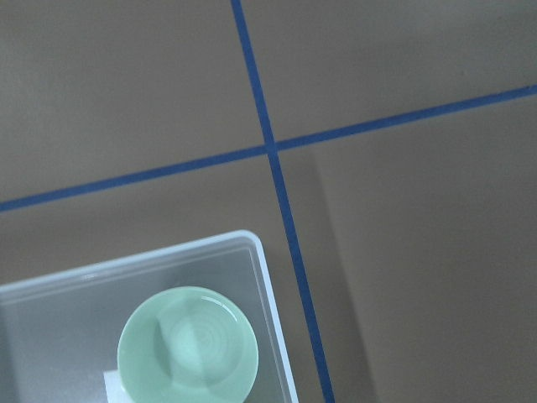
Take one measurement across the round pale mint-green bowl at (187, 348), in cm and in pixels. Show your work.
True span: about 12.1 cm
Edge pixels: (118, 344), (256, 344)
Apparent span = 256 - 118 = 138 px
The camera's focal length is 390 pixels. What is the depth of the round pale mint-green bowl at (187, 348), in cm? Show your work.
Distance from the camera = focal length * true span / apparent span = 390 * 12.1 / 138 = 34.2 cm
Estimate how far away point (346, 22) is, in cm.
41.0
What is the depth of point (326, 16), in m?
0.41
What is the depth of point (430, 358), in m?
0.37
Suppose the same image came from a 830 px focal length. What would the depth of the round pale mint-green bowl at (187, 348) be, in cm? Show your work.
Distance from the camera = focal length * true span / apparent span = 830 * 12.1 / 138 = 72.8 cm
